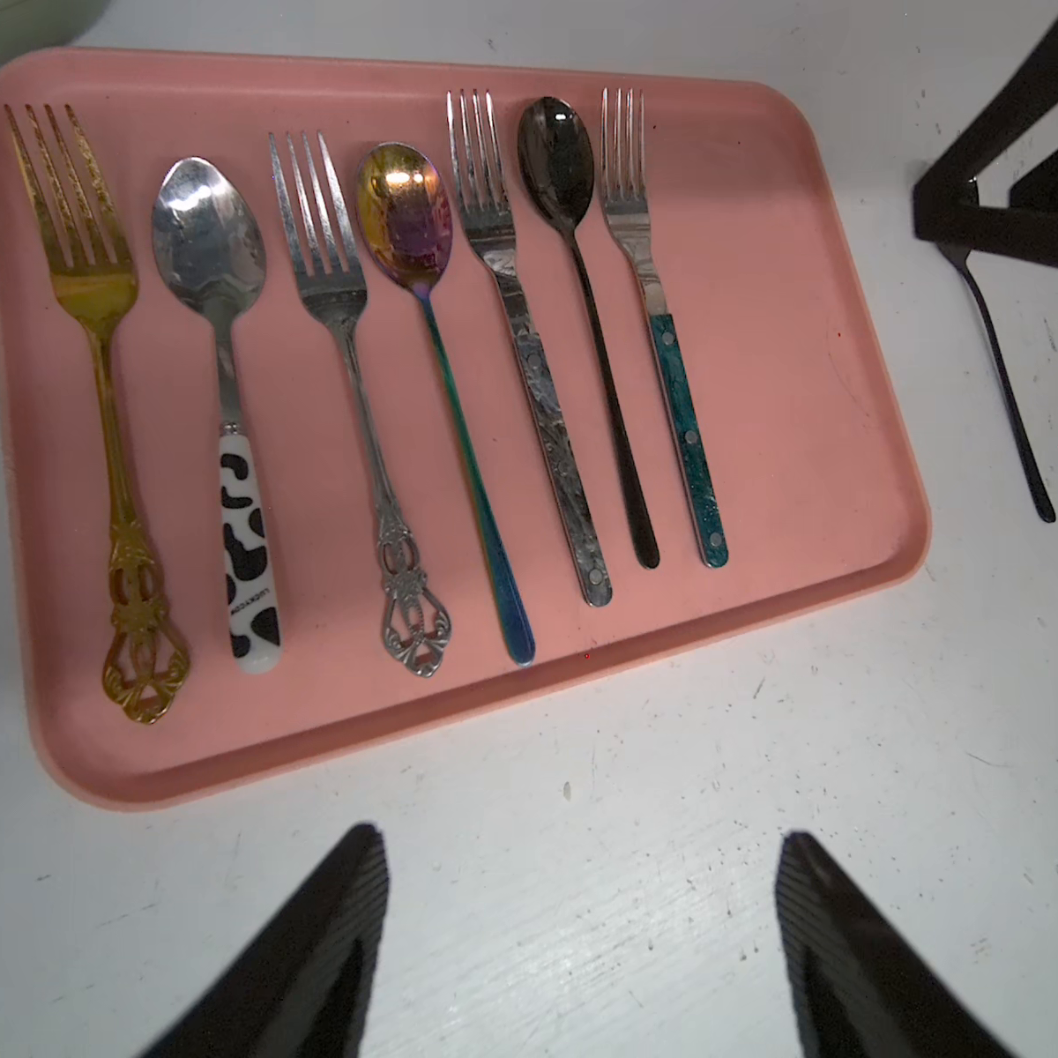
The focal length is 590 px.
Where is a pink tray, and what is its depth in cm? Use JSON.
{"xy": [811, 460], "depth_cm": 30.8}
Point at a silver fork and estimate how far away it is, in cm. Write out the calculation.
Position in the image: (329, 280)
Edge pixels: (319, 228), (427, 676)
Size in the image = sqrt((427 - 319)^2 + (676 - 228)^2) = 461 px
True size: about 18.3 cm
Depth = focal length * true size / size in the image = 590 * 18.3 / 461 = 23.4 cm
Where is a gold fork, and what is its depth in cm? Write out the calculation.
Position in the image: (94, 280)
Edge pixels: (57, 121), (159, 716)
Size in the image = sqrt((159 - 57)^2 + (716 - 121)^2) = 604 px
True size: about 20.6 cm
Depth = focal length * true size / size in the image = 590 * 20.6 / 604 = 20.1 cm
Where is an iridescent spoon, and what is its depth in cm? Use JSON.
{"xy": [399, 189], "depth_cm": 25.0}
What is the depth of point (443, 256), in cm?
26.3
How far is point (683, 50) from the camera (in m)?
0.34
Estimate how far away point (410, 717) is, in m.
0.23
